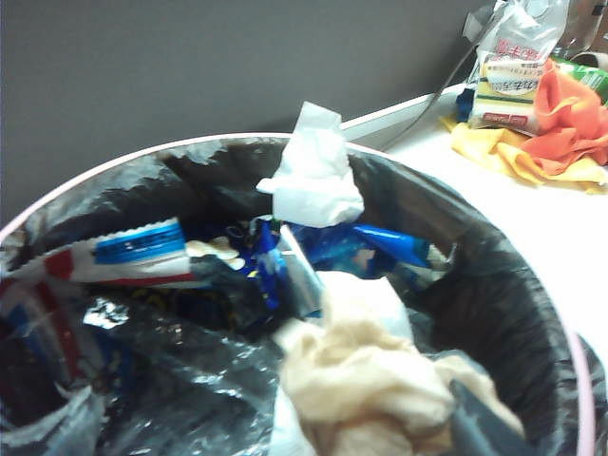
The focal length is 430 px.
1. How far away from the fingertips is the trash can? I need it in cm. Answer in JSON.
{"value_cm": 14.3}
